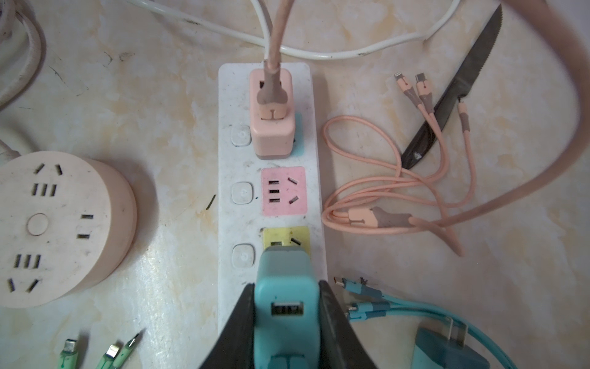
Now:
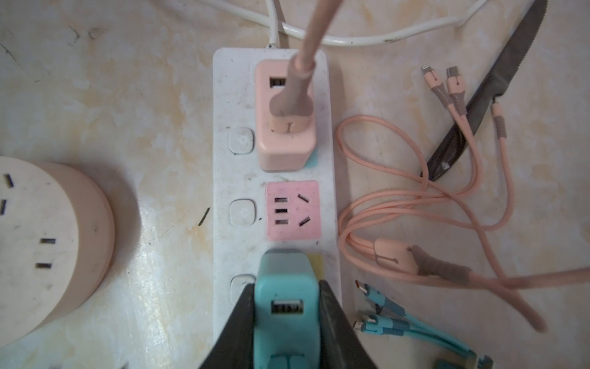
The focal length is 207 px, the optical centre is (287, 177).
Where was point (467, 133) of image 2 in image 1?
[435, 128]
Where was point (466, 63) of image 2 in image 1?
[433, 70]
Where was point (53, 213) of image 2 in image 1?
[91, 194]
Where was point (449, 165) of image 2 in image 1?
[421, 155]
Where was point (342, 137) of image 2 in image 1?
[327, 134]
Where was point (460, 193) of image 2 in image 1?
[429, 178]
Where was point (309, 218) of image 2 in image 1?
[297, 197]
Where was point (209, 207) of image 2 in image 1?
[215, 193]
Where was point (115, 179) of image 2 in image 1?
[138, 172]
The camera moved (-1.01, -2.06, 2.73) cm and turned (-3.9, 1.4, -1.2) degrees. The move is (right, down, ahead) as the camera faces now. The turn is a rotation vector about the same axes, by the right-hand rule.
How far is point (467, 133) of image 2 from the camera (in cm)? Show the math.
In image 1: (435, 128)
Lens distortion: small
Corrected for the turn = (435, 128) rotated by (3.9, -1.4, 1.2) degrees = (431, 117)
Disparity in x = 431 - 467 = -36 px
Pixels from centre = 431 - 287 = 144 px
Depth = (focal length * move right - pixels from centre * move ahead) / disparity = (207 * (-1.01) - 144 * 2.73) / (-36) = (-209.07 - 393.12) / (-36) = -602.19 / (-36) = 16.7 cm
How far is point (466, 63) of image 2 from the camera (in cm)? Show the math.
In image 1: (433, 70)
Lens distortion: small, but non-square pixels can throw off triangulation
Depth by eye: about 18.4 cm
